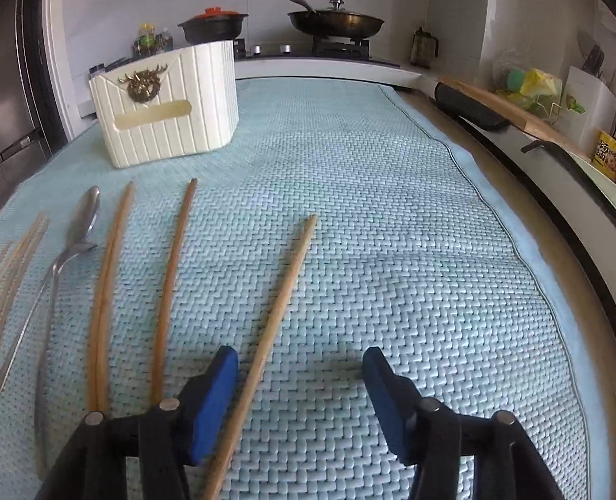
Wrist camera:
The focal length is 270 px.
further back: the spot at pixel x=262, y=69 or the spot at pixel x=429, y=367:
spot at pixel x=262, y=69
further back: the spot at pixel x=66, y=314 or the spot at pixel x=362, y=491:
spot at pixel x=66, y=314
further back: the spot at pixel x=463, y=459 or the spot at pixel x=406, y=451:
spot at pixel x=463, y=459
